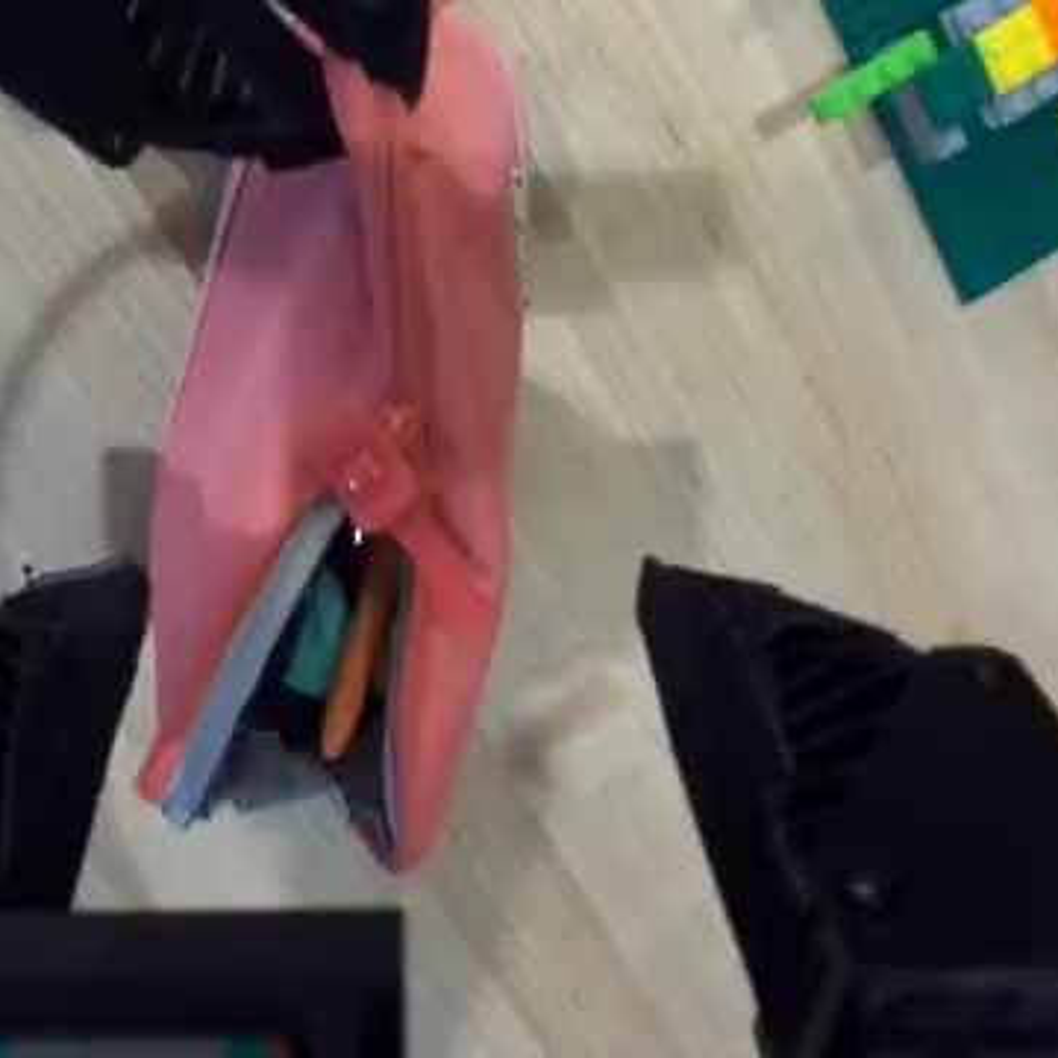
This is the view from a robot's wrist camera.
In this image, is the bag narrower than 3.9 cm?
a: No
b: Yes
a: No

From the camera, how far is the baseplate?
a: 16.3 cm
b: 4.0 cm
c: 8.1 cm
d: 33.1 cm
d: 33.1 cm

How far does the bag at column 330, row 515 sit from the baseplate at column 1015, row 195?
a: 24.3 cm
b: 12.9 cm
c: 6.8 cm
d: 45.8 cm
a: 24.3 cm

